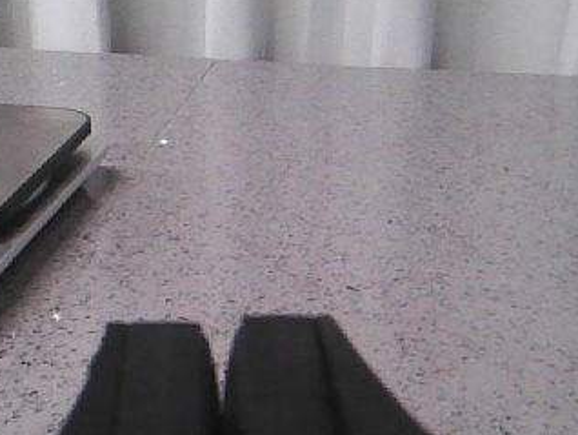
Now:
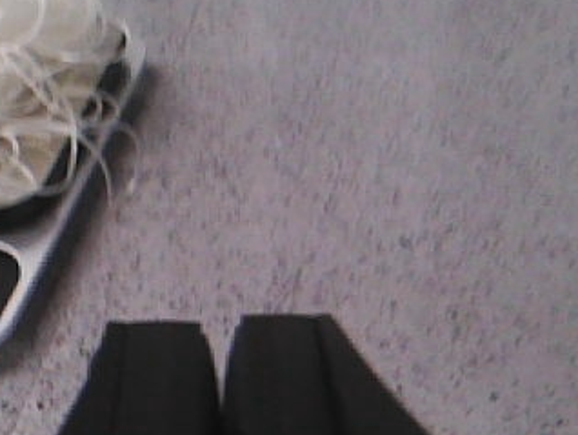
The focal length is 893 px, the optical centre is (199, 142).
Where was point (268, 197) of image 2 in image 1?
[219, 255]
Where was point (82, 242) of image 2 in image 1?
[32, 284]
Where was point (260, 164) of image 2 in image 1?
[213, 234]
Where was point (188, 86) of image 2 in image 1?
[146, 182]
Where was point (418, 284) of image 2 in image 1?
[366, 317]
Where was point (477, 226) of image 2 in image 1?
[422, 278]
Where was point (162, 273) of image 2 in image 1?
[111, 306]
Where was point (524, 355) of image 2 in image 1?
[471, 369]
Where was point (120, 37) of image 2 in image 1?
[84, 123]
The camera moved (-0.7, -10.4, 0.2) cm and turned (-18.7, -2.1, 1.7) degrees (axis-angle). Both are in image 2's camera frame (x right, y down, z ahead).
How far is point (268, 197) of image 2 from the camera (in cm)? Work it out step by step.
Match in image 1: (219, 255)
Lens distortion: small
With the camera's turn undone = (219, 255) rotated by (18.7, 2.1, -1.7) degrees = (252, -41)
Parallax in y = -41 − 197 = -238 px
Pixels from centre = -41 − 142 = -183 px
Depth = (focal length × move down − pixels from centre × move ahead) ÷ parallax = (893 × (-10.4) − (-183) × 0.2) ÷ (-238) = (-9287.2 − (-36.6)) ÷ (-238) = -9250.6 ÷ (-238) = 38.9 cm
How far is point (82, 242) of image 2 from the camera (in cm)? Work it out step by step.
Match in image 1: (32, 284)
Lens distortion: small
With the camera's turn undone = (32, 284) rotated by (18.7, 2.1, -1.7) degrees = (66, -6)
Parallax in y = -6 − 242 = -248 px
Pixels from centre = -6 − 142 = -148 px
Depth = (focal length × move down − pixels from centre × move ahead) ÷ parallax = (893 × (-10.4) − (-148) × 0.2) ÷ (-248) = (-9287.2 − (-29.6)) ÷ (-248) = -9257.6 ÷ (-248) = 37.3 cm
